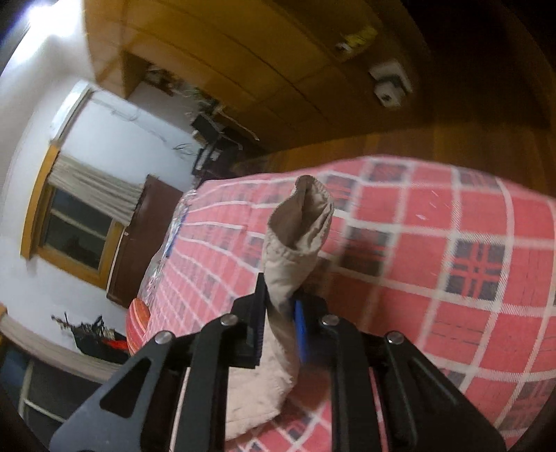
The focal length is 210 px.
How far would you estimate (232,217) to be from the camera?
13.11 inches

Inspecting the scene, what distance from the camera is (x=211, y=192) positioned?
47.8cm

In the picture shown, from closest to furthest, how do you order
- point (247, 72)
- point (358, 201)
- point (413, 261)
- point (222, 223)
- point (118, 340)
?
point (413, 261) < point (358, 201) < point (222, 223) < point (247, 72) < point (118, 340)

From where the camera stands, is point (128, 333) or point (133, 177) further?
point (133, 177)

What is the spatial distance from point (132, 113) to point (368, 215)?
10.271 ft

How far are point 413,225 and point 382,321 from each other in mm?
70

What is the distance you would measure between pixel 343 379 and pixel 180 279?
458 millimetres

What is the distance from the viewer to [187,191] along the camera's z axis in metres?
2.372

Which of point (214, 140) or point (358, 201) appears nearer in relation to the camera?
point (358, 201)

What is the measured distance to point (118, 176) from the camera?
205.4 centimetres

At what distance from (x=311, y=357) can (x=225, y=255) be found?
10.16 inches

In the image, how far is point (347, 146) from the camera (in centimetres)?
131.5

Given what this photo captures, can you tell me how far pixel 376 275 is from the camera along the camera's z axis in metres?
0.140

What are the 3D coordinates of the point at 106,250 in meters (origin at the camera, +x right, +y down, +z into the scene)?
(-2.296, 0.280, 2.127)

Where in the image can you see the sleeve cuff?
(299, 223)

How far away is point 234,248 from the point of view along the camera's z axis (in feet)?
0.962

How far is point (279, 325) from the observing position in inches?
4.24

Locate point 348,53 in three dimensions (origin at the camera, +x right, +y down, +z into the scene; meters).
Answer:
(0.363, -0.932, 0.795)
